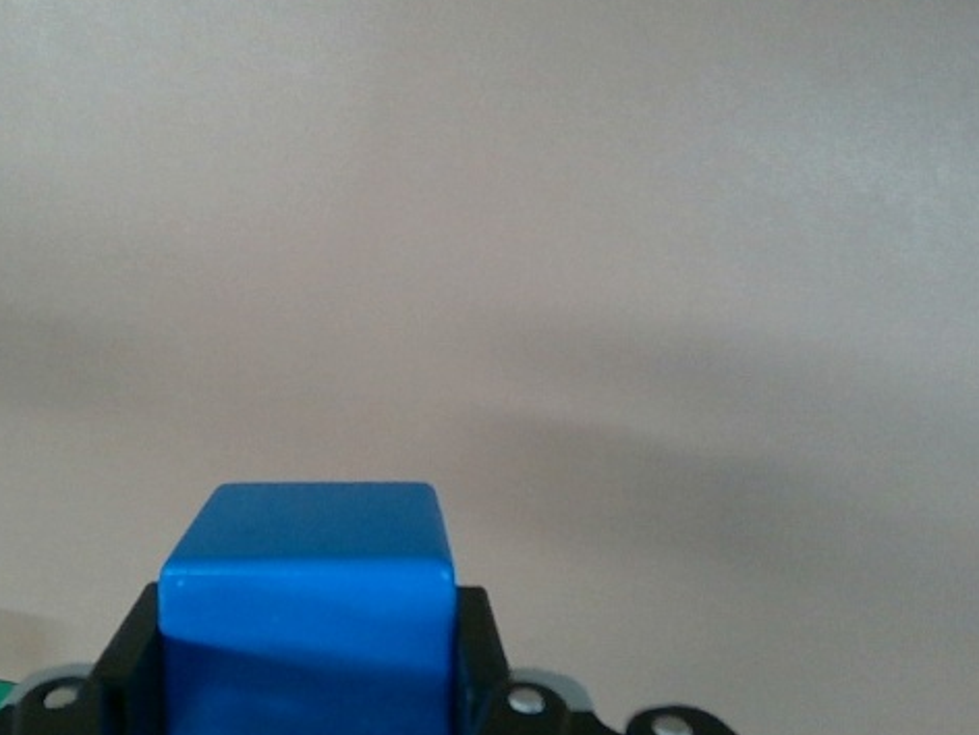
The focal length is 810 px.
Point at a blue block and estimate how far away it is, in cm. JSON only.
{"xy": [308, 594], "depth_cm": 13.0}
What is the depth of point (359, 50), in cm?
41.6
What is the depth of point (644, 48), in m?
0.408
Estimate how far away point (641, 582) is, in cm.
47.5
